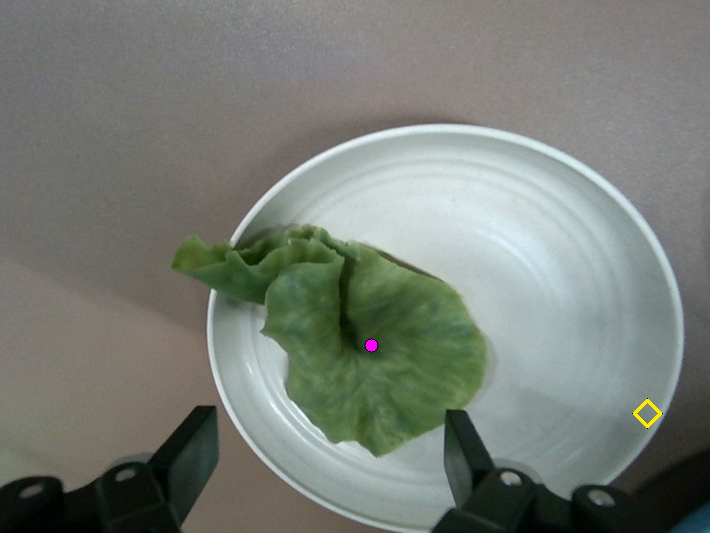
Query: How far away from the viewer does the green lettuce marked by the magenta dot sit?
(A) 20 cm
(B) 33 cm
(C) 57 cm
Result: (A)
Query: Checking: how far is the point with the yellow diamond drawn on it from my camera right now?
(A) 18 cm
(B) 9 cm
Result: (A)
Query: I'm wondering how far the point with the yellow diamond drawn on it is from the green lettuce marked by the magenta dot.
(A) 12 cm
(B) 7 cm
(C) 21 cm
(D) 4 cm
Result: (A)
